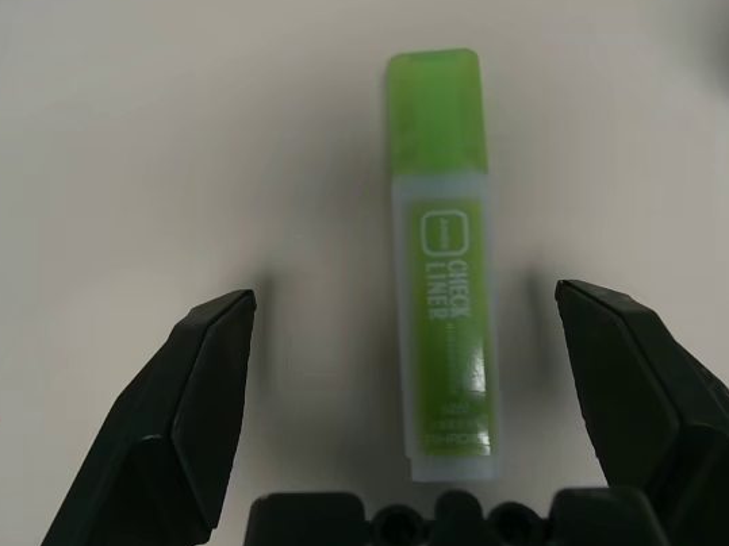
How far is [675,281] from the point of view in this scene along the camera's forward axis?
0.462 ft

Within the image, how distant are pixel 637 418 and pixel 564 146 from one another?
86mm

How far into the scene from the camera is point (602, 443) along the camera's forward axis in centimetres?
9.7

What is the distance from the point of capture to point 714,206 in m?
0.141

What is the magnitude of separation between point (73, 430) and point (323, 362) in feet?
0.248

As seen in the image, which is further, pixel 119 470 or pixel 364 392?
pixel 364 392

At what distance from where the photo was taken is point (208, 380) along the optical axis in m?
0.091

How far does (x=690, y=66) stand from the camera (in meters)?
0.146

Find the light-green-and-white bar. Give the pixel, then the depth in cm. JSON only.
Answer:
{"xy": [440, 229], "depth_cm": 13.7}

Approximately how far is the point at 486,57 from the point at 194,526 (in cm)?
13.7

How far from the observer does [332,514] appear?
0.201ft

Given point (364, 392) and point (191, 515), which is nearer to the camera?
point (191, 515)

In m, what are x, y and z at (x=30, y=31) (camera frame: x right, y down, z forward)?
(-0.104, -0.075, 0.167)

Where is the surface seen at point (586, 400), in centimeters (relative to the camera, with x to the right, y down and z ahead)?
(4.4, 2.5, 10.5)

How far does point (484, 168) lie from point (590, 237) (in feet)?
0.115

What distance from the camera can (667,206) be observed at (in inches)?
5.62

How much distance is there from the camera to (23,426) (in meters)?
0.154
